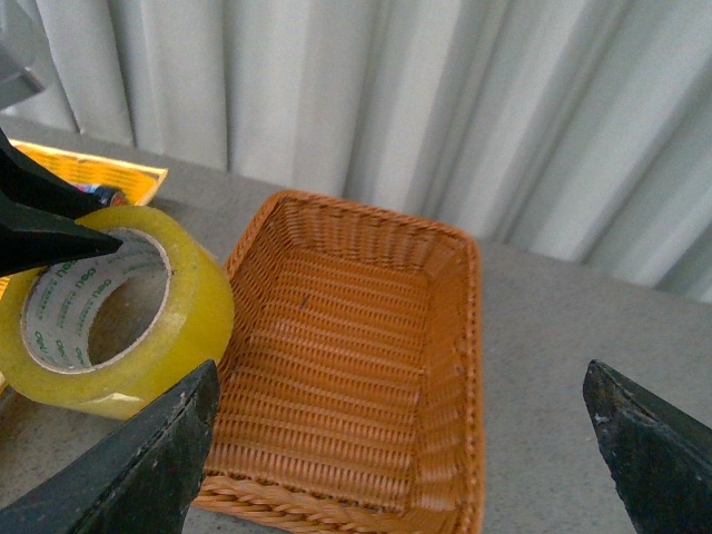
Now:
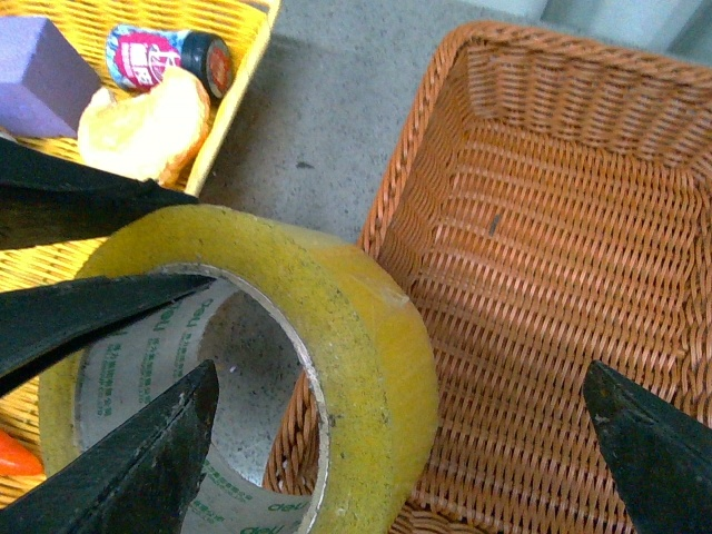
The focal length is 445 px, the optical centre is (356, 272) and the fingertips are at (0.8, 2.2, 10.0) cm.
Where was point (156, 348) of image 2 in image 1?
[72, 299]
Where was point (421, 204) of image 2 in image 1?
[253, 285]
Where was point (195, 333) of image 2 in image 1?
[95, 303]
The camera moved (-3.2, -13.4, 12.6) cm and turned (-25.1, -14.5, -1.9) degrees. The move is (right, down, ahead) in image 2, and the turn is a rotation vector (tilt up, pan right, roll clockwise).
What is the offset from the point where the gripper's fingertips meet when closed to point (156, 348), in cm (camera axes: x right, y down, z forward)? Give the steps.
In image 1: (72, 299)
Lens distortion: small
With the camera's turn undone = (72, 299) rotated by (25.1, 14.5, 1.9) degrees = (201, 96)
Parallax in y = 96 - 348 = -252 px
Pixels from centre = 96 - 272 = -176 px
Depth = (focal length * move down - pixels from centre * move ahead) / parallax = (445 * (-13.4) - (-176) * 12.6) / (-252) = (-5963 - (-2217.6)) / (-252) = -3745.4 / (-252) = 14.9 cm
Right of the camera = (x - centre x) * depth / focal length = (156 - 356) * 14.9 / 445 = -6.7 cm
Down from the camera = (y - centre y) * depth / focal length = (348 - 272) * 14.9 / 445 = 2.5 cm
Offset = (right, down, depth) - fingertips = (-6.7, 2.5, 14.9) - (0.8, 2.2, 10.0) = (-7.5, 0.3, 4.9) cm
Between the fingers? no
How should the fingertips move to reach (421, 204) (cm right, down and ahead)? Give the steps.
In image 1: (253, 285)
Lens distortion: small
With the camera's turn undone = (253, 285) rotated by (25.1, 14.5, 1.9) degrees = (368, 79)
Parallax in y = 79 - 204 = -125 px
Pixels from centre = 79 - 272 = -193 px
Depth = (focal length * move down - pixels from centre * move ahead) / parallax = (445 * (-13.4) - (-193) * 12.6) / (-125) = (-5963 - (-2431.8)) / (-125) = -3531.2 / (-125) = 28.2 cm
Right of the camera = (x - centre x) * depth / focal length = (421 - 356) * 28.2 / 445 = 4.1 cm
Down from the camera = (y - centre y) * depth / focal length = (204 - 272) * 28.2 / 445 = -4.3 cm
Offset = (right, down, depth) - fingertips = (4.1, -4.3, 28.2) - (0.8, 2.2, 10.0) = (3.3, -6.5, 18.2) cm
Between the fingers? no
